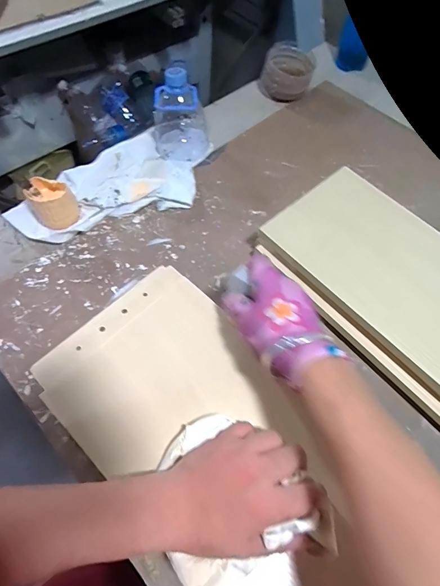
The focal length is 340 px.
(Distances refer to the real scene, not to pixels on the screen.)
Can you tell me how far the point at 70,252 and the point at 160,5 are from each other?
3.236 ft

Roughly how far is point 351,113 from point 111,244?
57.8cm

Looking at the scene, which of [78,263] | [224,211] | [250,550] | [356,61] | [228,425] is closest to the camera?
[250,550]

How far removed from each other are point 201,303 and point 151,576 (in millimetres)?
277

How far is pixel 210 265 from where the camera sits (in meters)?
0.511

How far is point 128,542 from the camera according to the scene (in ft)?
0.813

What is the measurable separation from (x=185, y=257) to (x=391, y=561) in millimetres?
415

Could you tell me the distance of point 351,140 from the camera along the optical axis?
0.677 m

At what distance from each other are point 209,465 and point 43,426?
0.231 metres

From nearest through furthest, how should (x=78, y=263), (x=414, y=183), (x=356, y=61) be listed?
1. (x=78, y=263)
2. (x=414, y=183)
3. (x=356, y=61)

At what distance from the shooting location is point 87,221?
518 millimetres

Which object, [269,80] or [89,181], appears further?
[269,80]

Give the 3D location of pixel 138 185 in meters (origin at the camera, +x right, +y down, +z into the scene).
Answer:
(-0.133, -0.174, 0.547)

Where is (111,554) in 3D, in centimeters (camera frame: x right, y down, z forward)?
(-7.9, 19.0, 24.5)

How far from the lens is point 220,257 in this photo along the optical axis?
520mm

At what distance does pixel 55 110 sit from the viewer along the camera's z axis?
4.286 ft

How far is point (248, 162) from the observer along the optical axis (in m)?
0.627

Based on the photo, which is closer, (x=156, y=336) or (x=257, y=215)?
(x=156, y=336)

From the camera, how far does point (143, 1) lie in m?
0.995

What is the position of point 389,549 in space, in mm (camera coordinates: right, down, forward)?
(91, 137, 181)

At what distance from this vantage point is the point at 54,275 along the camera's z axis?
488mm

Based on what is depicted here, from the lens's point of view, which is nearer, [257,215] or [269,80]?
[257,215]

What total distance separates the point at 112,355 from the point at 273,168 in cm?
45.0
